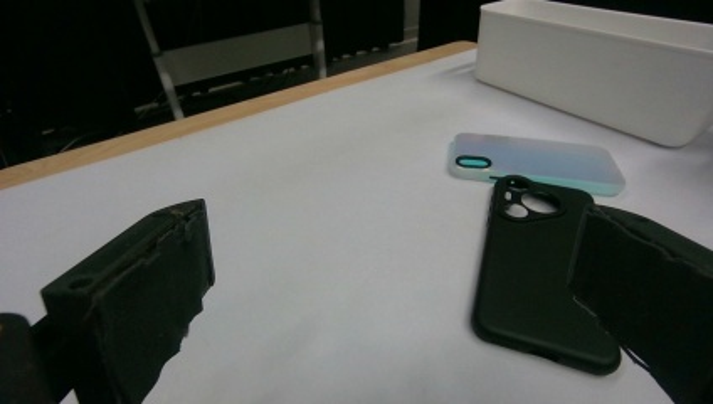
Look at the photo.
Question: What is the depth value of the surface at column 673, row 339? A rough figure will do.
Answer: Close to 3 in.

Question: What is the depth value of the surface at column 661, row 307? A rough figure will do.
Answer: Close to 3 in.

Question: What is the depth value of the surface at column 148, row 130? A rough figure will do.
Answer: Close to 19 in.

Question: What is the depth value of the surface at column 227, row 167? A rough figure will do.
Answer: Close to 14 in.

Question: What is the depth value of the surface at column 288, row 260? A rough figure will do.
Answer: Close to 10 in.

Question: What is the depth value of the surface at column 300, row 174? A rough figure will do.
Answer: Close to 14 in.

